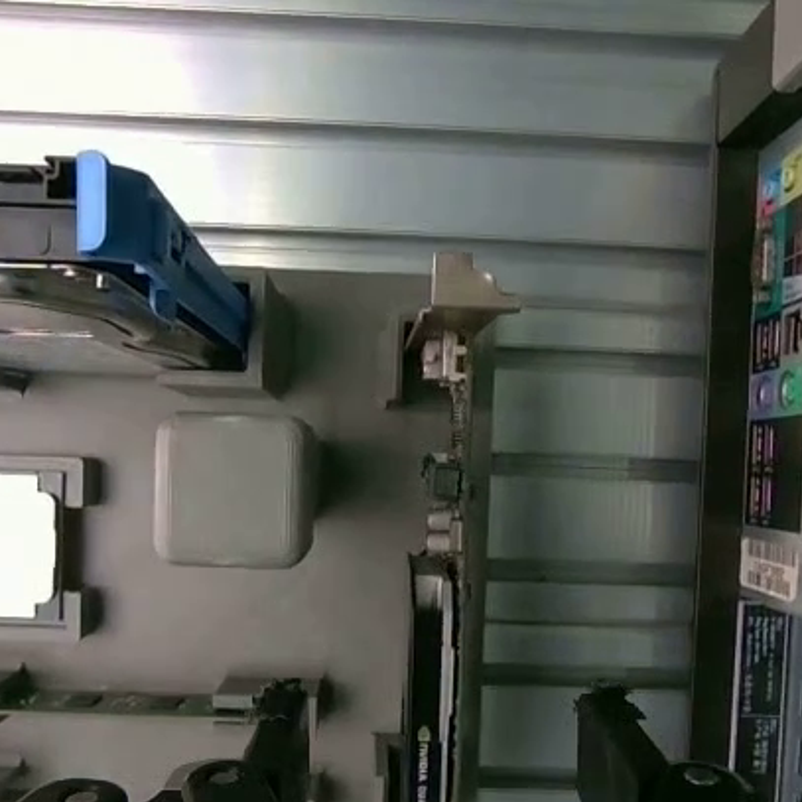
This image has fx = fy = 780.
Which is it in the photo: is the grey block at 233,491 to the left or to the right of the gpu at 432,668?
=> Left
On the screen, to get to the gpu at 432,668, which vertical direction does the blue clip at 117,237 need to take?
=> Down
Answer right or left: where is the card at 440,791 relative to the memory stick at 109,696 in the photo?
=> Right
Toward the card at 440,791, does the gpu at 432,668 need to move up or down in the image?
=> Down
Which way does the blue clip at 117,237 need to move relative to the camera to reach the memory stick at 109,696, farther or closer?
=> Farther
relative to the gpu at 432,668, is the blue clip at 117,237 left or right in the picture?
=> Left
